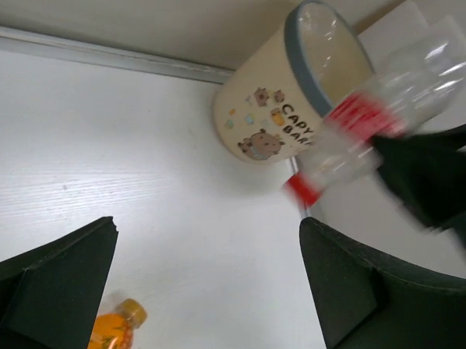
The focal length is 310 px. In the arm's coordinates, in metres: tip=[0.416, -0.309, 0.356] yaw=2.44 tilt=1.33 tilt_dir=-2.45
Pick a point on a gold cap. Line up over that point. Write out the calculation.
Gold cap: at (132, 309)
Going straight down, the gripper lands at: (64, 278)
Error right in the picture ≈ 0.083 m
Error up in the picture ≈ -0.038 m
Picture right, in the arm's axes = (cos(yaw), sin(yaw)) = (cos(2.44), sin(2.44)) = (-0.764, 0.645)
Picture up, in the arm's axes = (-sin(yaw), cos(yaw)) = (-0.645, -0.764)
Move = error right · picture right + error up · picture up = 0.083 · (-0.764, 0.645) + (-0.038) · (-0.645, -0.764) = (-0.039, 0.083) m
Goal = tip + move = (0.416, -0.309) + (-0.039, 0.083) = (0.377, -0.226) m
Distance to move = √((-0.039)² + 0.083²) = 0.092 m
Lined up before moving (within 0.02 m)? 0.092 ≥ 0.02, so no
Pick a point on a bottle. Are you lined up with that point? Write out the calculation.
Bottle: at (420, 78)
Going straight down, the gripper lands at: (64, 278)
Error right in the picture ≈ 0.147 m
Error up in the picture ≈ 0.122 m
Picture right, in the arm's axes = (cos(yaw), sin(yaw)) = (cos(2.44), sin(2.44)) = (-0.764, 0.645)
Picture up, in the arm's axes = (-sin(yaw), cos(yaw)) = (-0.645, -0.764)
Move = error right · picture right + error up · picture up = 0.147 · (-0.764, 0.645) + 0.122 · (-0.645, -0.764) = (-0.191, 0.002) m
Goal = tip + move = (0.416, -0.309) + (-0.191, 0.002) = (0.225, -0.307) m
Distance to move = √((-0.191)² + 0.002²) = 0.191 m
Lined up (within 0.02 m)? 0.191 ≥ 0.02, so no
